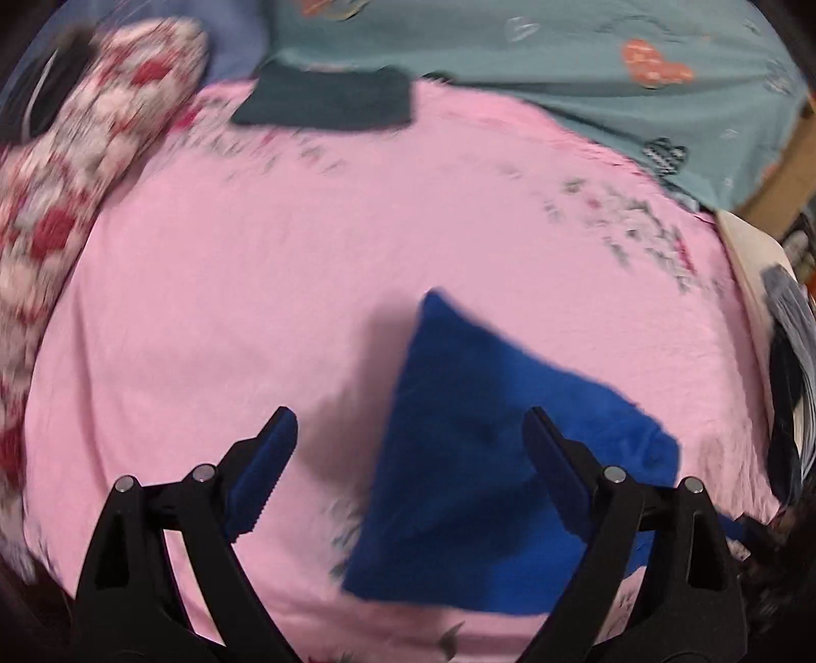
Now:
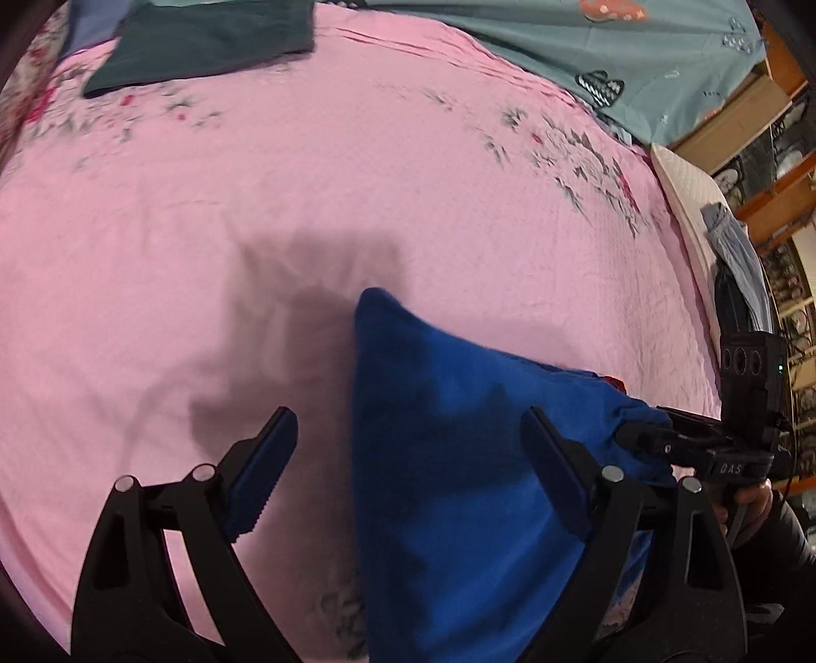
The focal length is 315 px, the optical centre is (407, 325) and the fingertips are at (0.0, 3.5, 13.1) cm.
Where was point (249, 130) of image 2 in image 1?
[363, 181]
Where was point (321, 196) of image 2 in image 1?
[410, 235]
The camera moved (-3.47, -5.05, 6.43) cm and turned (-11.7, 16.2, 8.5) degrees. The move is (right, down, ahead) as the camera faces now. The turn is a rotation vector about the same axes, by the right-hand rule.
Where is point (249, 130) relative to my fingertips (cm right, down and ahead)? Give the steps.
Same point in image 1: (363, 181)
Lens distortion: too large to triangulate
Depth ~ 17.9 cm
Right of the camera ~ -11.8 cm
Down from the camera ~ -14.5 cm
From the fingertips = (right, down, depth) - fingertips = (-11.8, -14.5, 17.9) - (0.0, 3.5, 13.1) = (-11.8, -18.0, 4.8) cm
Would closing now pinch that exact spot? no
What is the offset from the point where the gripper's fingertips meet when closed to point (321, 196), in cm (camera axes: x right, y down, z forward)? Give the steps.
Same point in image 1: (410, 235)
Lens distortion: too large to triangulate
Depth ~ 18.5 cm
Right of the camera ~ -5.5 cm
Down from the camera ~ -8.3 cm
From the fingertips = (right, down, depth) - fingertips = (-5.5, -8.3, 18.5) - (0.0, 3.5, 13.1) = (-5.5, -11.8, 5.4) cm
Would closing now pinch that exact spot? no
